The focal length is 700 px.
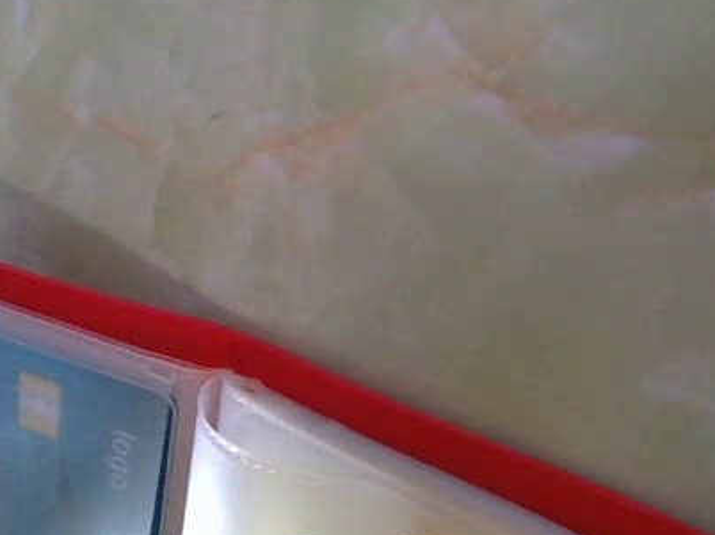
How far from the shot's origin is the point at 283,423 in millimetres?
101

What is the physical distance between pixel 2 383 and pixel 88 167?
41mm

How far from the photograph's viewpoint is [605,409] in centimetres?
8.6

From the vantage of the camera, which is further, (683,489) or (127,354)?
(127,354)

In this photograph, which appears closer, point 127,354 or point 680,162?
point 680,162

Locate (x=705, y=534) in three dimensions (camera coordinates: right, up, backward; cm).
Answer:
(4.2, -3.2, -8.2)

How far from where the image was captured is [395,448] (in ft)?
0.32

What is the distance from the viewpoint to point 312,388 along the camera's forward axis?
102mm

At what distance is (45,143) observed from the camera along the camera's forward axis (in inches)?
5.03

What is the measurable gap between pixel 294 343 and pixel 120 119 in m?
0.05

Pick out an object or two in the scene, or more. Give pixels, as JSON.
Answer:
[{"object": "clear inner leaf", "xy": [306, 489]}]

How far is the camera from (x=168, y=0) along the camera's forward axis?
0.11 metres

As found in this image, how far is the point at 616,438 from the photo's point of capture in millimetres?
86

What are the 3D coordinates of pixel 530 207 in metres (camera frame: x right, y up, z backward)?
(0.022, 0.007, -0.087)

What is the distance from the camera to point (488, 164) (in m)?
0.09

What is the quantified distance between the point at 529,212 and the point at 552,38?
0.067 feet

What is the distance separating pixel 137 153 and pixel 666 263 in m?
0.08
